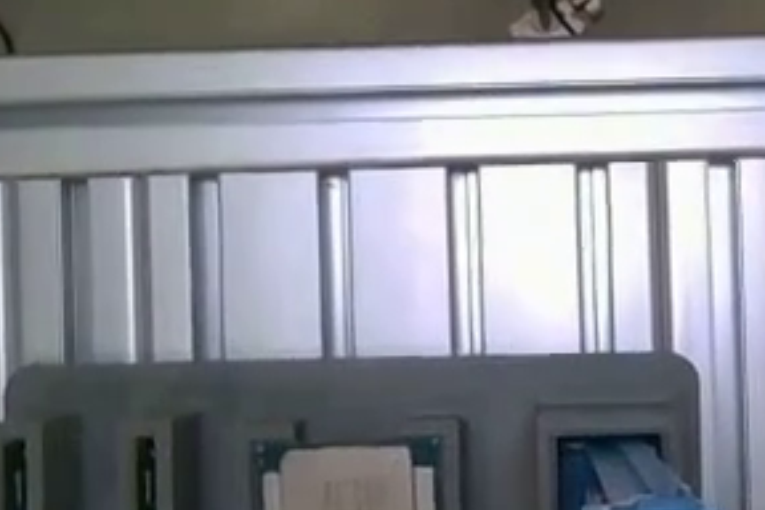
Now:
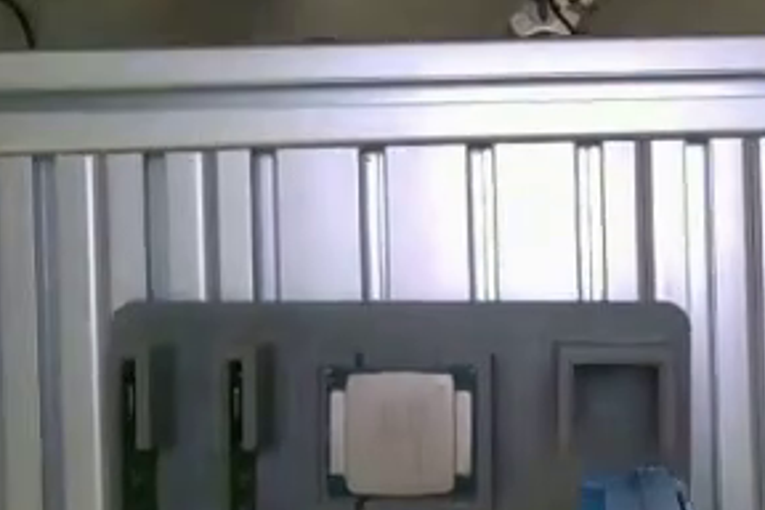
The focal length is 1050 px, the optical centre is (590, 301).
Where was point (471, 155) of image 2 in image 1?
[452, 180]
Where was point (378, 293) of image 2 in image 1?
[342, 348]
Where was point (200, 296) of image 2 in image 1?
[128, 354]
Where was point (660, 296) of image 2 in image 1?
[676, 346]
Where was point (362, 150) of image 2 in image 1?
[322, 174]
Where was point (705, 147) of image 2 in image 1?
[731, 169]
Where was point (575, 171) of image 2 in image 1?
[576, 198]
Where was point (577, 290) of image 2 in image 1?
[579, 341]
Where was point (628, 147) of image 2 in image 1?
[638, 169]
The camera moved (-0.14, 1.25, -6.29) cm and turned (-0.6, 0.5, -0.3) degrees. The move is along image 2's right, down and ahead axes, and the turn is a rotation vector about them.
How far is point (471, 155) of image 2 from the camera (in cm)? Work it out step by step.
In image 1: (452, 180)
Lens distortion: small
Corrected for the turn = (452, 180) rotated by (0.6, -0.5, 0.3) degrees = (443, 168)
Disparity in x = 443 − 471 = -28 px
Pixels from centre = 443 − 590 = -147 px
Depth = (focal length × move right − pixels from centre × move ahead) / disparity = (1050 × (-0.14) − (-147) × (-6.29)) / (-28) = (-147 − 924.63) / (-28) = -1071.63 / (-28) = 38.3 cm
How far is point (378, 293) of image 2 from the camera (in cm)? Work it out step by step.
In image 1: (342, 348)
Lens distortion: small
Corrected for the turn = (342, 348) rotated by (0.6, -0.5, 0.3) degrees = (332, 336)
Disparity in x = 332 − 378 = -46 px
Pixels from centre = 332 − 590 = -258 px
Depth = (focal length × move right − pixels from centre × move ahead) / disparity = (1050 × (-0.14) − (-258) × (-6.29)) / (-46) = (-147 − 1622.82) / (-46) = -1769.82 / (-46) = 38.5 cm
